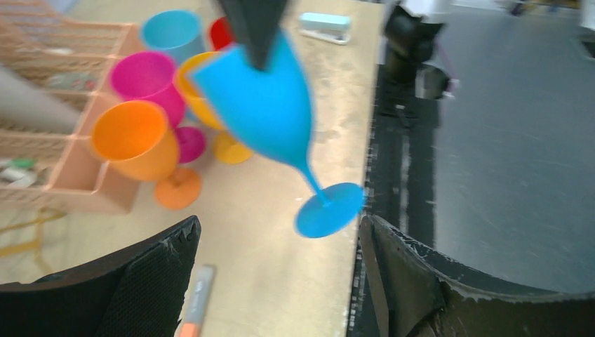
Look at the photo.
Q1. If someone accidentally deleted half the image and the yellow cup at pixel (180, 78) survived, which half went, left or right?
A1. right

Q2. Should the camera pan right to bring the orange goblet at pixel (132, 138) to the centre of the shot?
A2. no

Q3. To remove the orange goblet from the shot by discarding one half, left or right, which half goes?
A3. left

